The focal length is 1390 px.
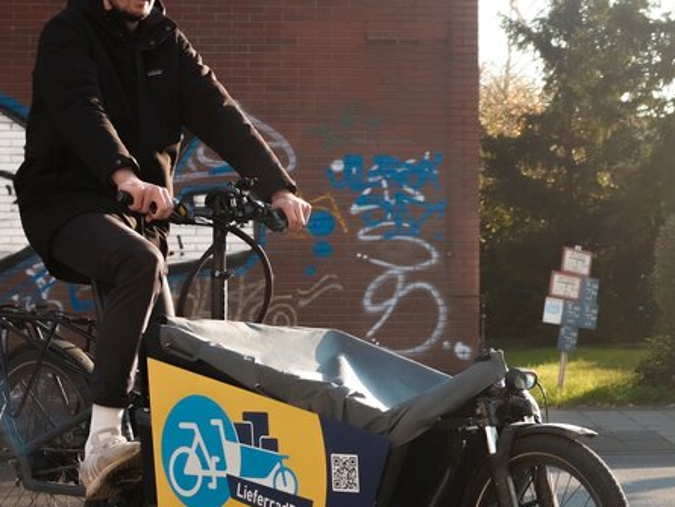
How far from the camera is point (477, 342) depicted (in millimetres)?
12360

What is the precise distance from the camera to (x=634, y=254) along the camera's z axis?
31.2 metres

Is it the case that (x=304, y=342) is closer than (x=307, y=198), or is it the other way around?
(x=304, y=342)

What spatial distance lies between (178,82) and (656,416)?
26.8ft

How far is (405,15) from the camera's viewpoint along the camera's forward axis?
12.4 metres

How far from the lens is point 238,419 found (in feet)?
13.5

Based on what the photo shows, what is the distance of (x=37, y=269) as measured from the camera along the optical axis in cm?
1241

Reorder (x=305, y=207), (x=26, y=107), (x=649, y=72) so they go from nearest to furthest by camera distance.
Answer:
(x=305, y=207), (x=26, y=107), (x=649, y=72)

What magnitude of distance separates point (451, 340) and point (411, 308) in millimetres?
453

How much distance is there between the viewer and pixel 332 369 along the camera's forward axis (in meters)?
4.19

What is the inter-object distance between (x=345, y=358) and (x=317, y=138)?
8.22 metres

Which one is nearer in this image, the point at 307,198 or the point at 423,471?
the point at 423,471

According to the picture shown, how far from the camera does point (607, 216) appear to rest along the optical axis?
31.9 metres

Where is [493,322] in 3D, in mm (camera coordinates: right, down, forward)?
(3635, 1605, 32352)

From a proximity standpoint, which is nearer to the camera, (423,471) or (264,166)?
(423,471)

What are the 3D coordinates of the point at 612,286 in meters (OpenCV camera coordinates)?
(6.29, 0.75, 31.88)

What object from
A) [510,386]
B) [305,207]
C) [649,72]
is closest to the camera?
[510,386]

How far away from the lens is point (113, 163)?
4302 millimetres

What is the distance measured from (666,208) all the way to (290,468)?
28.7 m

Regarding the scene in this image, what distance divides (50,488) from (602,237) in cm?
2779

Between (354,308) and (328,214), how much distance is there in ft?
2.86

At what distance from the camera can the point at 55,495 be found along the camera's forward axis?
15.7 feet

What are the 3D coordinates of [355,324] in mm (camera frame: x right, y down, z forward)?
(162, 630, 12414)
